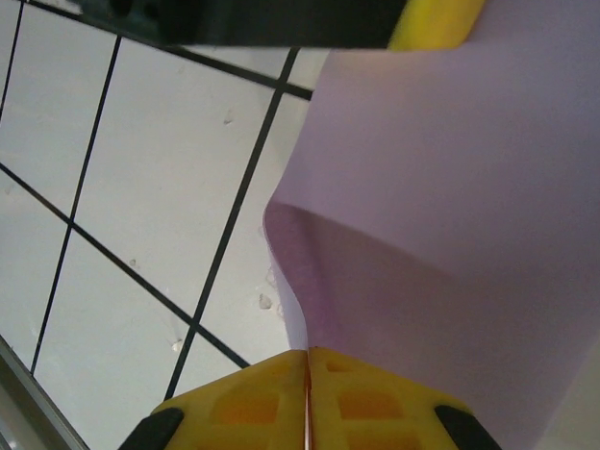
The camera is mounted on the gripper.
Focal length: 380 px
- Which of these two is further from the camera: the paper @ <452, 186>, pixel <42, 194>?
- pixel <42, 194>
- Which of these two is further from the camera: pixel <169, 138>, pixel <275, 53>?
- pixel <169, 138>
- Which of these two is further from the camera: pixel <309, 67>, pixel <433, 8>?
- pixel <309, 67>
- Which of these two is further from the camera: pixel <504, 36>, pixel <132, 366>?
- pixel <132, 366>
